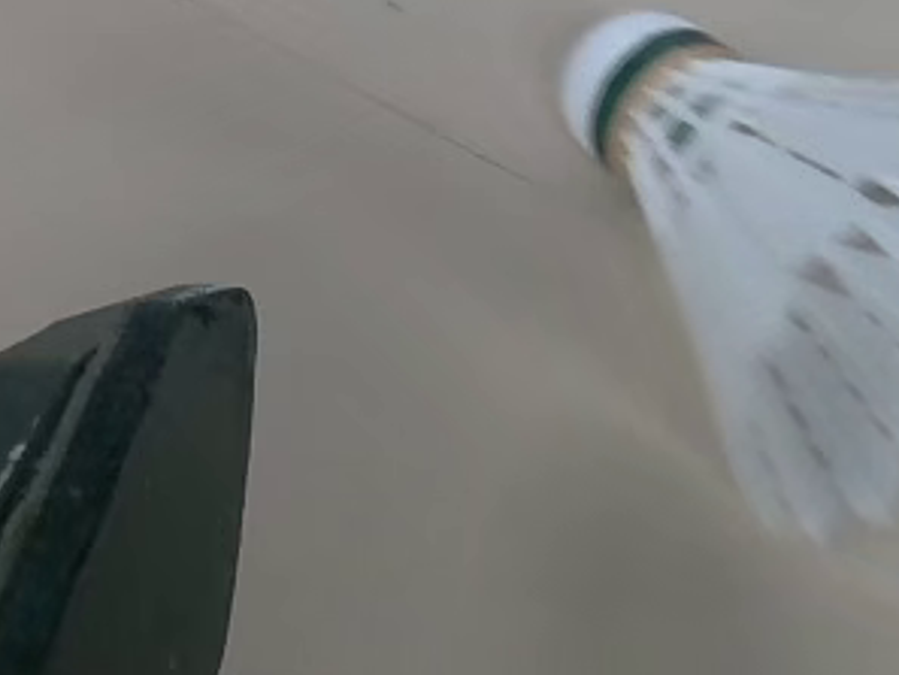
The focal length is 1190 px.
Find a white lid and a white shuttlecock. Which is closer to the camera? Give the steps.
White lid: at (609, 43), depth ≈ 18.8 cm
White shuttlecock: at (867, 237), depth ≈ 14.9 cm
Comparison: 14.9 < 18.8
Closer to the camera: white shuttlecock
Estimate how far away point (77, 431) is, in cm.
6.7
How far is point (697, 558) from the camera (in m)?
0.142
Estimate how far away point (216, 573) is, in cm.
8.4
